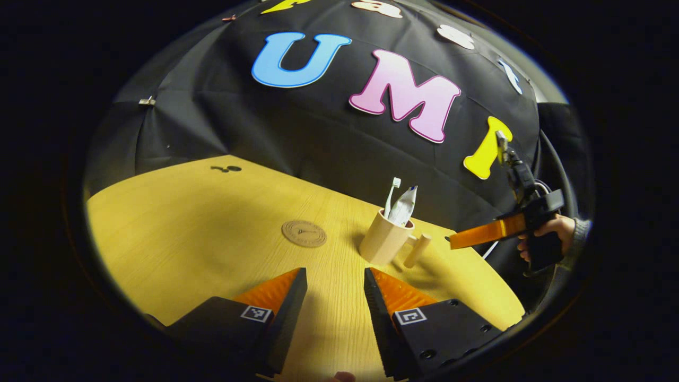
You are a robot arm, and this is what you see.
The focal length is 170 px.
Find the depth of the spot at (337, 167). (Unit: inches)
23.0
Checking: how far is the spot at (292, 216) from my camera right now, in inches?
14.3
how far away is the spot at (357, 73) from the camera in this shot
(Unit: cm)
41.3
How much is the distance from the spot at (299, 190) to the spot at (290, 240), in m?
0.266
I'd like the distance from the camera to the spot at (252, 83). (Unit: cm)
43.0
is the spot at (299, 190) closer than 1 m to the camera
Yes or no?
yes
